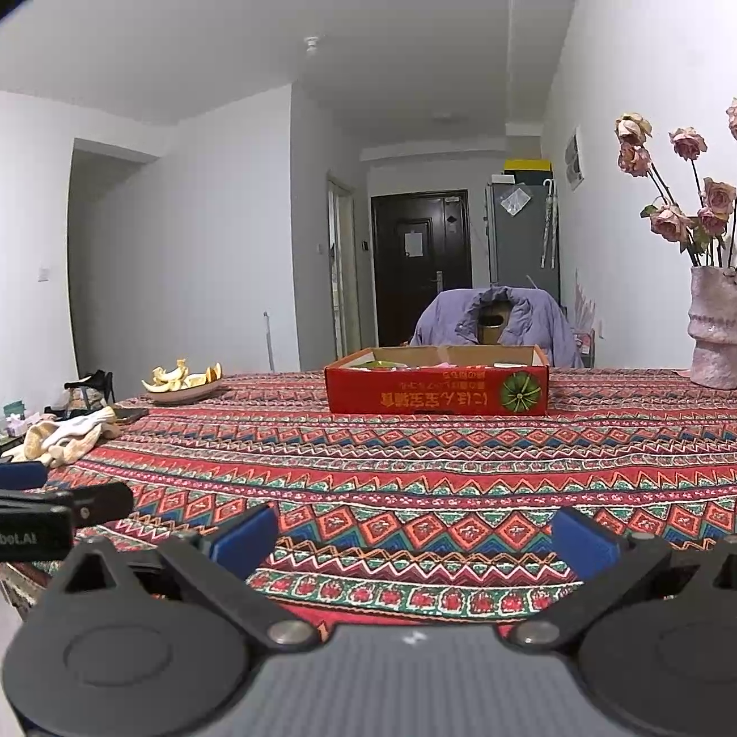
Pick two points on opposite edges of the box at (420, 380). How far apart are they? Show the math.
True span ≈ 32.3 cm
Edges: (326, 380), (548, 380)
Span in pixels = 548 - 326 = 222 px
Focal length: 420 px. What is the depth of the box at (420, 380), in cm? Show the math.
Depth = focal length × true span / span in pixels = 420 × 32.3 / 222 = 61.1 cm
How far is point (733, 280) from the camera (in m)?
0.601
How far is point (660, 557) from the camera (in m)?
0.075
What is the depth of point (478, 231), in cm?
468.2
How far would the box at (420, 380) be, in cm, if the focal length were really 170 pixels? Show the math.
Depth = focal length × true span / span in pixels = 170 × 32.3 / 222 = 24.7 cm
